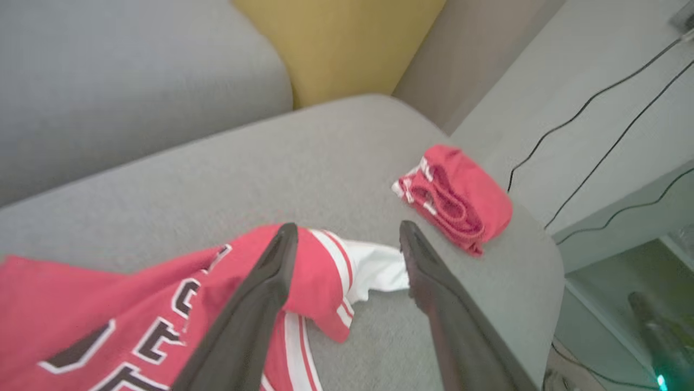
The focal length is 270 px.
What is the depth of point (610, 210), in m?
0.612
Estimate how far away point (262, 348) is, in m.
0.070
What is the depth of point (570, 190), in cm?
68.9
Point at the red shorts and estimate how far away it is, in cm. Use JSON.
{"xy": [461, 196], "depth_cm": 34.4}
